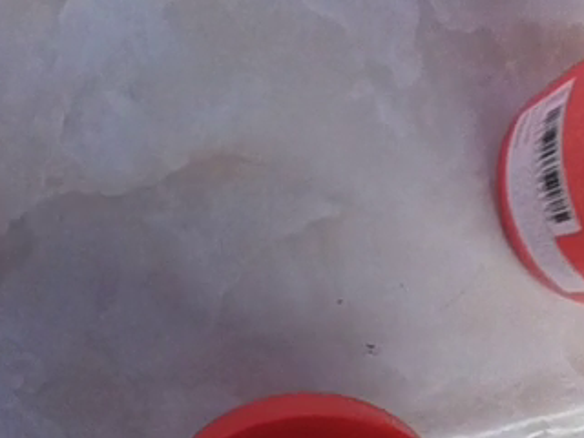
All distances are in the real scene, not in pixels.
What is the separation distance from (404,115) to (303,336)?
0.051 metres

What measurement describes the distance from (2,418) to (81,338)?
2.5 centimetres

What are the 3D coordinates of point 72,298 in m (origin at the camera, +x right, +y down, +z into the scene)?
(-0.044, 0.016, 0.125)

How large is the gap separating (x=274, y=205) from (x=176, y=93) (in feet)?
0.103

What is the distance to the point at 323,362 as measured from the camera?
128 mm

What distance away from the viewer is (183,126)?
131 mm

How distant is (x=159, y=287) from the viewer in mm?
127

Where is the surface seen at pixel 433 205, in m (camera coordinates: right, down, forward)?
(0.030, -0.003, 0.134)

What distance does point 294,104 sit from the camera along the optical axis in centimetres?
13.4

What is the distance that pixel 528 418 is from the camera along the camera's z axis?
0.129m

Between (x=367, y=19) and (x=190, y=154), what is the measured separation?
49 mm

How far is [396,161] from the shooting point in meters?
0.134

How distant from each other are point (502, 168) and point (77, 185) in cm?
8.9

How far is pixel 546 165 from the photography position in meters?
0.110

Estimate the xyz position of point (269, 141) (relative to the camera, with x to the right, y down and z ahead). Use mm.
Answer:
(-5, -16, 133)

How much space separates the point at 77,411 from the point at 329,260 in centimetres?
6.0

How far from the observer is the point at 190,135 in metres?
0.131

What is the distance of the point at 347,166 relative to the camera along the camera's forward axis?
133 millimetres
